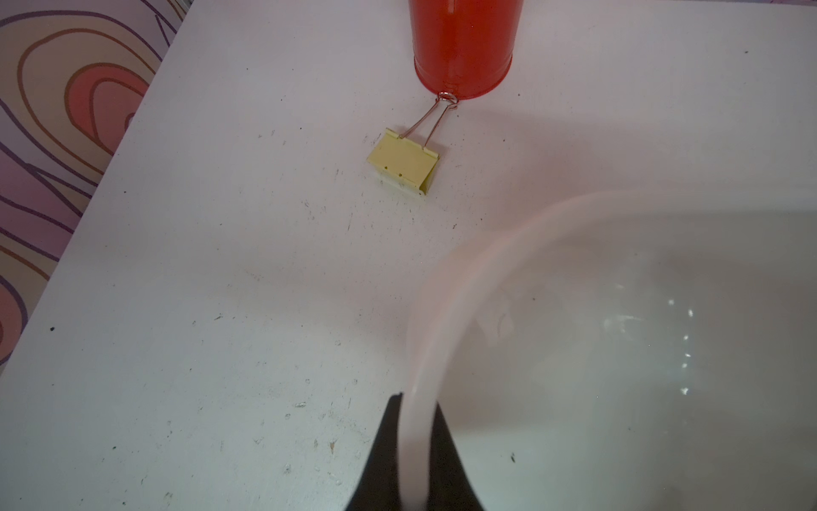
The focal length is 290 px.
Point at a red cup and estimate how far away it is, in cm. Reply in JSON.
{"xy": [464, 30], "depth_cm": 21.0}
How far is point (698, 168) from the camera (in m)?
0.22
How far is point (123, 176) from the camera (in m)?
0.29
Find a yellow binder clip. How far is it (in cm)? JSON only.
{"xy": [404, 160], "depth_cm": 22.5}
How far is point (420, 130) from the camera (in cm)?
25.7
